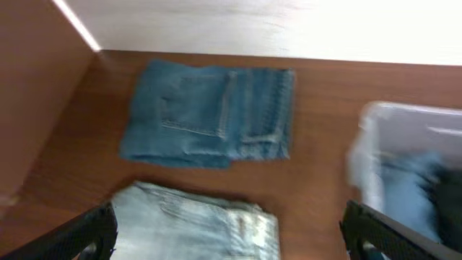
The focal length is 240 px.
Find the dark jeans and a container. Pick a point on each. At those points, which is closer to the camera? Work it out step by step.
Dark jeans: pixel (210, 116), depth ≈ 46.2 cm
Container: pixel (404, 145), depth ≈ 38.5 cm
Depths: 38.5 < 46.2
Closer: container
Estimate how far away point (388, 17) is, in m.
0.437
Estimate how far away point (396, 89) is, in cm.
48.8
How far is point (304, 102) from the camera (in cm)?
50.2
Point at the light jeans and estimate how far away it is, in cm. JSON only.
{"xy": [195, 227], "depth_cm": 38.5}
